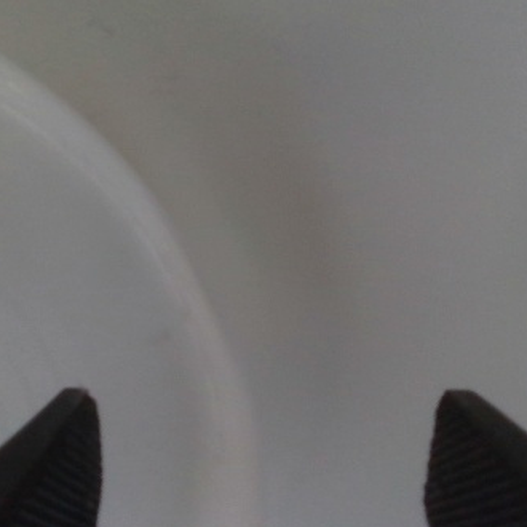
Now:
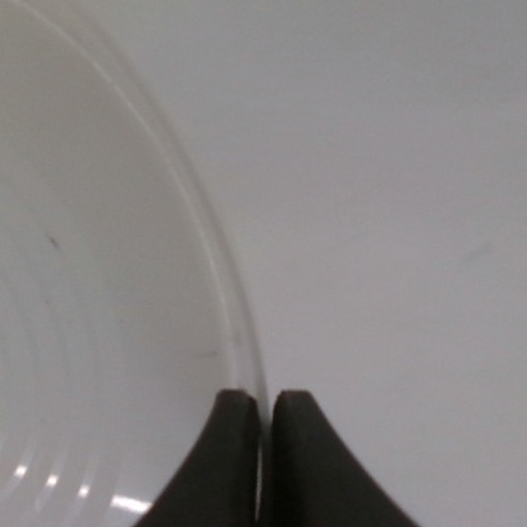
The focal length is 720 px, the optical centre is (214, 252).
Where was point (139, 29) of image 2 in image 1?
out of view
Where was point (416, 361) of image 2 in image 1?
out of view
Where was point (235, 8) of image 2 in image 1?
out of view
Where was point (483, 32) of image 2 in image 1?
out of view
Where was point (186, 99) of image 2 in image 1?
out of view
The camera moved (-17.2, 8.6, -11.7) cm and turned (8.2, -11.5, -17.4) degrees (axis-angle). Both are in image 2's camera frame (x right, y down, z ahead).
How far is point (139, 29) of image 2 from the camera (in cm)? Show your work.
Same point in image 1: out of view, so can't triangulate
Depth by eye ≈ 35.1 cm
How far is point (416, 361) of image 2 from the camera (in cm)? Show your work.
Same point in image 1: out of view, so can't triangulate
Depth by eye ≈ 29.9 cm
